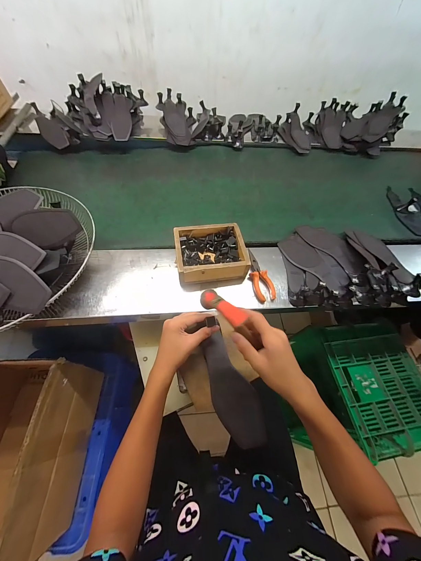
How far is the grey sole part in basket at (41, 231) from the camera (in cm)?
45.6
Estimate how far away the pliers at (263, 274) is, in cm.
56.8
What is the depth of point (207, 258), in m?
0.535
